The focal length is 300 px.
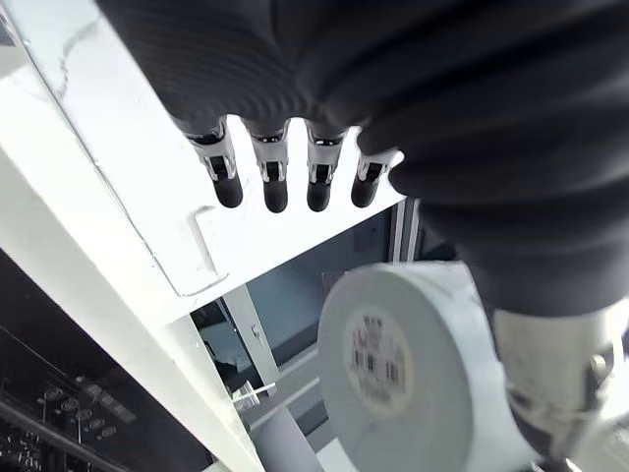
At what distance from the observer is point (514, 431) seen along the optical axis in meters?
0.131

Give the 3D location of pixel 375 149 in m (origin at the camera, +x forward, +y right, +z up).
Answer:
(0.074, 0.013, 0.023)

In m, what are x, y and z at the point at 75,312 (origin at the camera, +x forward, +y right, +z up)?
(0.193, -0.162, -0.045)

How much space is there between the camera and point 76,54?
20.68 inches

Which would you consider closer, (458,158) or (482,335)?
(458,158)

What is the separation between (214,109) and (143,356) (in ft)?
0.858

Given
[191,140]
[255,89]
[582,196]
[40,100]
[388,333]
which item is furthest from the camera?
[40,100]

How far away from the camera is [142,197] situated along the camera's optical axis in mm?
700

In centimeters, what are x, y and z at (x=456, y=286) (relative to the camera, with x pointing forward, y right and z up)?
(15.3, 6.9, -2.2)

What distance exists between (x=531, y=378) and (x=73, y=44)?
0.768m

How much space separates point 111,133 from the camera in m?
0.612

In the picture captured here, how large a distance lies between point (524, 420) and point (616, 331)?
0.061 m

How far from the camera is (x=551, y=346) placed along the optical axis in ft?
0.239

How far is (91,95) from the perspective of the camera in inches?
22.30

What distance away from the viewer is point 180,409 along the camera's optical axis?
0.995 feet

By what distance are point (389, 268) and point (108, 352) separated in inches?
8.30

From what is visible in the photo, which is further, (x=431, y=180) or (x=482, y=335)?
(x=482, y=335)

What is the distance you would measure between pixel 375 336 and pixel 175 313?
66.0 centimetres

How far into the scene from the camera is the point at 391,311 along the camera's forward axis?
0.549ft

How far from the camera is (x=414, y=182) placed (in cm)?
6.7

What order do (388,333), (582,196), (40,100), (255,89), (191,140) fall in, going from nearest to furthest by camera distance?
(582,196), (255,89), (191,140), (388,333), (40,100)

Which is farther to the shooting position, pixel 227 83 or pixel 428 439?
pixel 428 439

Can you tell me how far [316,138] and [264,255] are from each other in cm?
90.1
